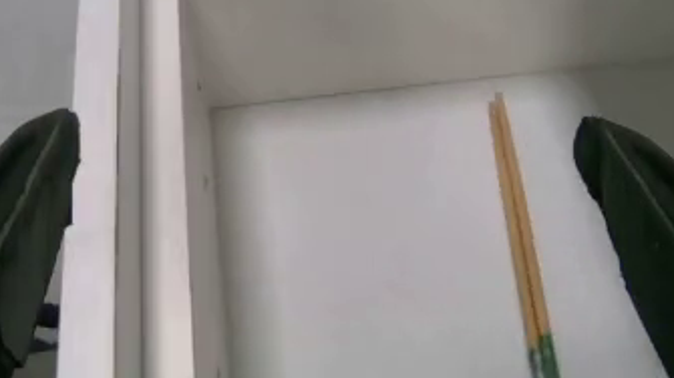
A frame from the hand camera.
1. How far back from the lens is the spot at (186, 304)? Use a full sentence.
The spot at (186, 304) lies at roughly 24.3 centimetres from the camera.
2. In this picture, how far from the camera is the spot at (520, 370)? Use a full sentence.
The z-distance from the camera to the spot at (520, 370) is 35.8 centimetres.
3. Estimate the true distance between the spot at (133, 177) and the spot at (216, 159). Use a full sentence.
The distance separating the spot at (133, 177) and the spot at (216, 159) is roughly 16.5 centimetres.
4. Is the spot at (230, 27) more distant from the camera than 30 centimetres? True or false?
true
